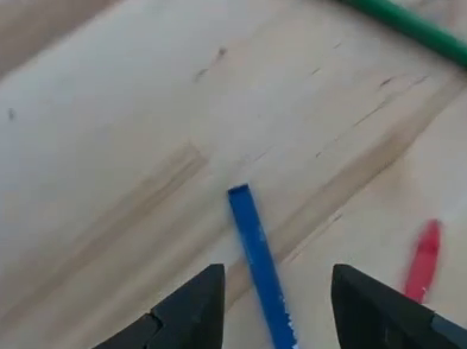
(1) Please report the up or down distance, in the wrist camera image, between the gripper's pointing line and the blue crayon seen at (269,296). (in cm)
Solution: 1.5 down
(2) From the tips of the fingers, how far forward along the approach axis is the blue crayon seen at (269,296)? (in cm)
Solution: 1.8
(3) How far do I need to slide sideways to line up with the blue crayon seen at (269,296)? (in cm)
Solution: 0.4 to the left
